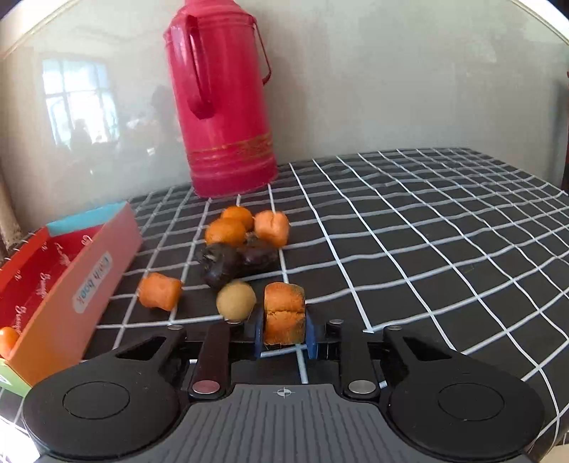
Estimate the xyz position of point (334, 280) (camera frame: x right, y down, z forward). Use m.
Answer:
(0.039, 0.026, 0.201)

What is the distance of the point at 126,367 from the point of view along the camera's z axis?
6.2 centimetres

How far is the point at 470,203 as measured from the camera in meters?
0.277

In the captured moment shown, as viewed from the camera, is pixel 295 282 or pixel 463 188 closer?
pixel 295 282

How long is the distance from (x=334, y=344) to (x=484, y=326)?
4.82 inches

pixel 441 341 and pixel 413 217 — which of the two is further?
pixel 413 217

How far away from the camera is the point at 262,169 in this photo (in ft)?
1.305

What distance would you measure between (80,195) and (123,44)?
0.354m

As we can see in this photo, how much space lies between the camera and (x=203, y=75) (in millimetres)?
290

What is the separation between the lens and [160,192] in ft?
1.557

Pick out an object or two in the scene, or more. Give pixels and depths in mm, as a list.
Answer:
- orange fruit (225, 232): 236 mm
- tall red thermos (222, 96): 317 mm
- dark wrinkled fruit (231, 264): 201 mm
- tan round fruit (235, 300): 167 mm

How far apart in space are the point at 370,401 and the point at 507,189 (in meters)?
0.429

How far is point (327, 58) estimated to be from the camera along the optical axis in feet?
1.378

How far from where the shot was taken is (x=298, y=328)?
0.408ft

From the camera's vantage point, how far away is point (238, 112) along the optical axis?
0.339 meters

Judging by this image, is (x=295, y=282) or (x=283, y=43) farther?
(x=283, y=43)

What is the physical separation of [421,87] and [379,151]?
194mm

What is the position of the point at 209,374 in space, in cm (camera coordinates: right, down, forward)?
(-2.1, 3.6, 6.7)
